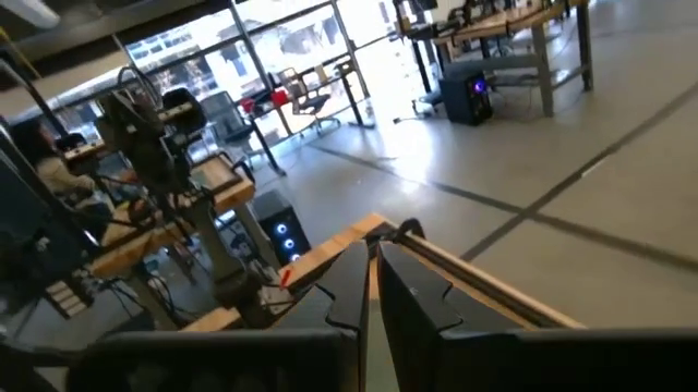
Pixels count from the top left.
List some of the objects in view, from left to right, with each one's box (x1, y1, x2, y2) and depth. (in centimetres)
1. wooden workbench: [92, 156, 255, 279], 191.9 cm
2. wooden workbench: [182, 213, 583, 332], 85.3 cm
3. black office chair: [209, 107, 256, 169], 402.0 cm
4. black computer tower: [252, 191, 311, 266], 206.5 cm
5. black office chair: [279, 68, 340, 135], 437.2 cm
6. wooden workbench: [433, 0, 589, 45], 300.8 cm
7. black computer tower: [440, 73, 493, 126], 333.8 cm

